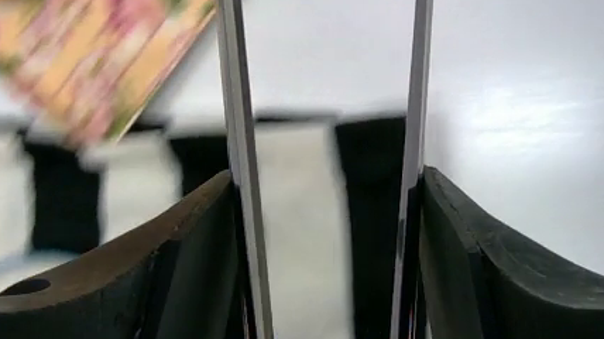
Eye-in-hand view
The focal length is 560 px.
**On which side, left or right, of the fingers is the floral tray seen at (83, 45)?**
For alignment with the floral tray seen at (83, 45), the direction of travel is left.

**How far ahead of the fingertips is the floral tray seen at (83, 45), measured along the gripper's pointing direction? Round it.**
Depth-wise, along the approach, the floral tray seen at (83, 45) lies in front of the fingers by 9 inches.

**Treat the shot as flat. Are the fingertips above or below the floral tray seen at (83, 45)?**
In the shot, the fingertips are below the floral tray seen at (83, 45).

